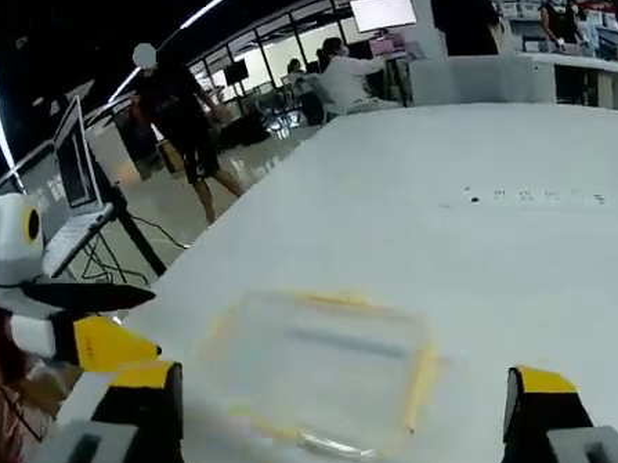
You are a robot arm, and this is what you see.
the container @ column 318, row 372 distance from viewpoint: 25.1cm.
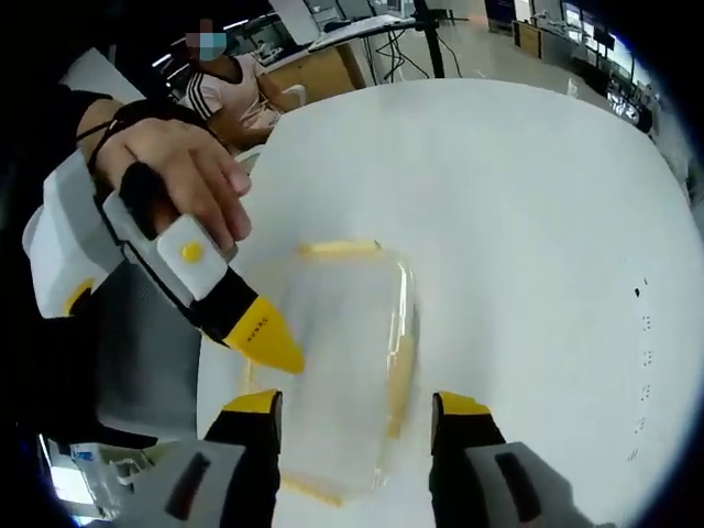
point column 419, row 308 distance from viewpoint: 20.5cm.
